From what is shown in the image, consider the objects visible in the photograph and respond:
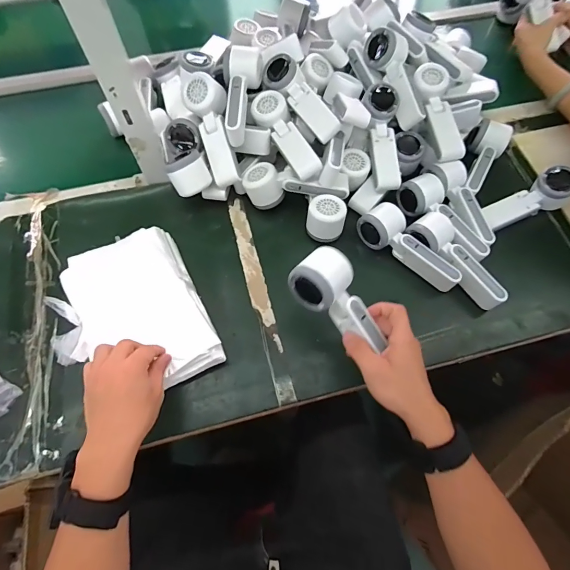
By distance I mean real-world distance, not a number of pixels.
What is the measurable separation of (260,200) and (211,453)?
2.617 feet

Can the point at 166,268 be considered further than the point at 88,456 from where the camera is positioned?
Yes

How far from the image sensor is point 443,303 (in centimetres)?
55.7

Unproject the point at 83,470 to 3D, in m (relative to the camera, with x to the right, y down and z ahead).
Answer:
(-0.192, 0.178, 0.348)

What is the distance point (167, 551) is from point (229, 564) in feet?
0.355

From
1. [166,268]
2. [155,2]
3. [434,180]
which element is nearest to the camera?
[166,268]

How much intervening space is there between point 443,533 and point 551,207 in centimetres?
52.5

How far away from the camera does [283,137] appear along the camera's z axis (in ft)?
1.865

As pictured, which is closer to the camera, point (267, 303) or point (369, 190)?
point (267, 303)

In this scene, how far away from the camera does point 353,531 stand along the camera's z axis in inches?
22.36

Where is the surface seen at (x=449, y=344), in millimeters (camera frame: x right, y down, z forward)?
(236, 85, 522)

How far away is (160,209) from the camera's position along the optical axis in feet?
1.978

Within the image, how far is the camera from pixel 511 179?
66.1cm

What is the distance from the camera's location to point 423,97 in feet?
1.968

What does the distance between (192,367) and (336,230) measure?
297 mm

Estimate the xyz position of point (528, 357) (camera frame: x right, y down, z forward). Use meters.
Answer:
(0.721, 0.214, 1.078)

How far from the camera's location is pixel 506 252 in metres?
0.618

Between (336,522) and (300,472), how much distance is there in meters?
0.093

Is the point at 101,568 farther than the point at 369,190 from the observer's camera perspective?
No

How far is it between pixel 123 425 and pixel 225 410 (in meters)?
0.149

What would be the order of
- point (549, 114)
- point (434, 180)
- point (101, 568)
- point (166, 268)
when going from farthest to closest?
point (549, 114)
point (434, 180)
point (166, 268)
point (101, 568)

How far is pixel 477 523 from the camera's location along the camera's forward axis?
0.381m

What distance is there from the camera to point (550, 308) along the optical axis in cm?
54.8
